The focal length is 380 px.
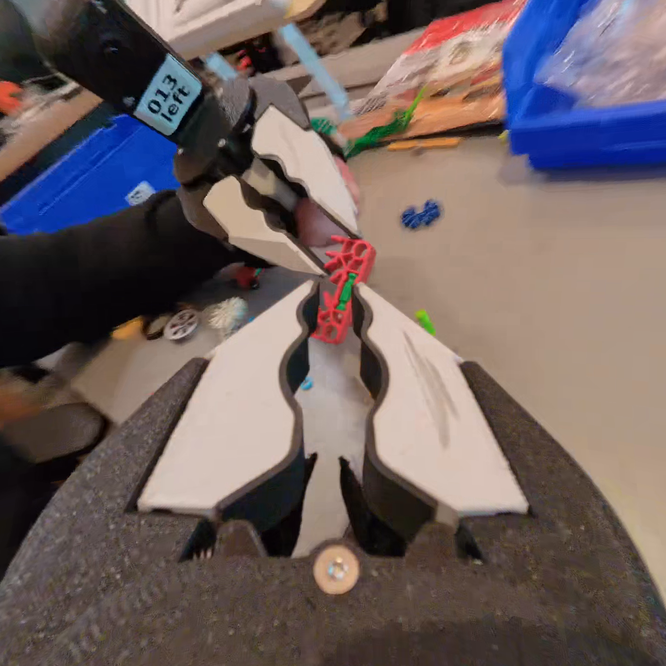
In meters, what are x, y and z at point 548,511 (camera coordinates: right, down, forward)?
(0.036, 0.030, 0.063)

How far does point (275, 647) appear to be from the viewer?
1.77 inches

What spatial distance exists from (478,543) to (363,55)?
0.828m

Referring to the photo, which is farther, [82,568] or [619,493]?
[619,493]

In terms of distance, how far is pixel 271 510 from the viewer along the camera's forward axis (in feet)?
0.233

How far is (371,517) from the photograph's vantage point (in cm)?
21.2

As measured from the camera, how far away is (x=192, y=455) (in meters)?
0.072

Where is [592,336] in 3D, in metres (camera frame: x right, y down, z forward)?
(0.155, 0.002, 0.222)

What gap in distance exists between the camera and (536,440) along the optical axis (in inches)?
2.94

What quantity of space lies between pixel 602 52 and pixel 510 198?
12.6 centimetres

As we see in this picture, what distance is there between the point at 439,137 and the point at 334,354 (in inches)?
11.45

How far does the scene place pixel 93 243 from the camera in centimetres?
38.1

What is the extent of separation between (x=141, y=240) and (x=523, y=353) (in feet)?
1.140

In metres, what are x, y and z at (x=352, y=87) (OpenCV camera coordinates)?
(0.033, -0.403, 0.615)

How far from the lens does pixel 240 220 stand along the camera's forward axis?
7.87 inches

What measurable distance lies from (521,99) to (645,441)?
0.871ft

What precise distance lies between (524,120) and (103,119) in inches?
41.47

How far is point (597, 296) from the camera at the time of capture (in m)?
0.236

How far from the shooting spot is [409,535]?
75mm
